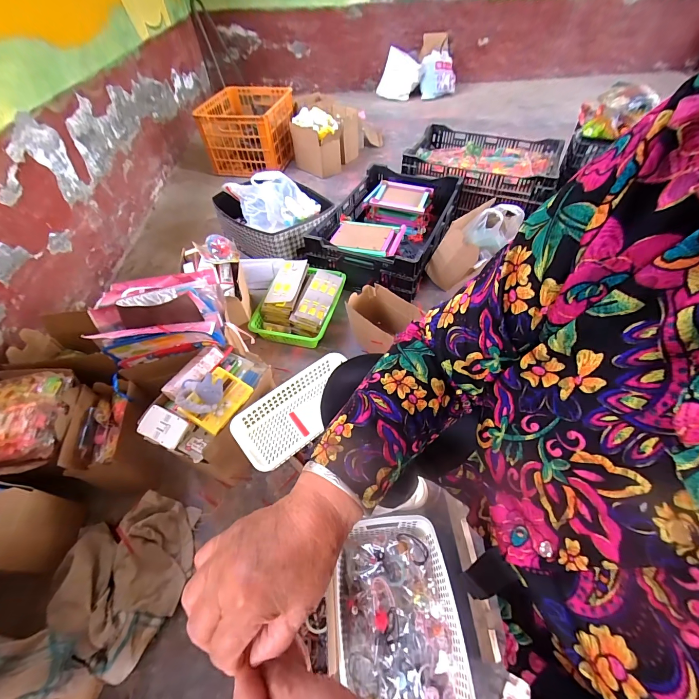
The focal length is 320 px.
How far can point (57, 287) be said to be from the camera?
1.047 meters

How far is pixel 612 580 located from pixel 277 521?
0.708 feet

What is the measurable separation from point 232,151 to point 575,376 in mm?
2127

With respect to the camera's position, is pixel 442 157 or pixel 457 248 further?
pixel 442 157

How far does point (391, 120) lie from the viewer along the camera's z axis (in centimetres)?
226.4

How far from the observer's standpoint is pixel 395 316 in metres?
0.936

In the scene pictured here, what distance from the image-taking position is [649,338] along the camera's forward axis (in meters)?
0.164

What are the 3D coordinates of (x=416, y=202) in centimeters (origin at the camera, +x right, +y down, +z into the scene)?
(28.5, -62.2, 136.8)

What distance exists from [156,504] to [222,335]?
387 mm

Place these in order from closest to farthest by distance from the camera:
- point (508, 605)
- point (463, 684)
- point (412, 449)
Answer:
point (412, 449) → point (508, 605) → point (463, 684)

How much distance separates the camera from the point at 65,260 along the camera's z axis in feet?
3.576

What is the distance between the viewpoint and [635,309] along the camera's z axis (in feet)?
0.558

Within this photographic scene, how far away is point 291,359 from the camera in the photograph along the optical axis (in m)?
1.009

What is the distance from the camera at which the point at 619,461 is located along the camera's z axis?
0.591 ft

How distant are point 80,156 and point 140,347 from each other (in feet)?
3.524

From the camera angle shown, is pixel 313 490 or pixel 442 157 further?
pixel 442 157

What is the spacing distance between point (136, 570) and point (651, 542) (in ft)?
2.624

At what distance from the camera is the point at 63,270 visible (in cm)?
108.0

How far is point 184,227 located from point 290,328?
3.114ft

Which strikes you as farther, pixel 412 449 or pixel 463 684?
pixel 463 684

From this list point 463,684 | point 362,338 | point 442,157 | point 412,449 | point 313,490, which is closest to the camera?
point 313,490

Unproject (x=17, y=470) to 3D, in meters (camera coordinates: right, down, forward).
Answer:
(-0.630, 0.230, 0.620)

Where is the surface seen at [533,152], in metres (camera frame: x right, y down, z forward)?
(0.812, -0.866, 1.417)
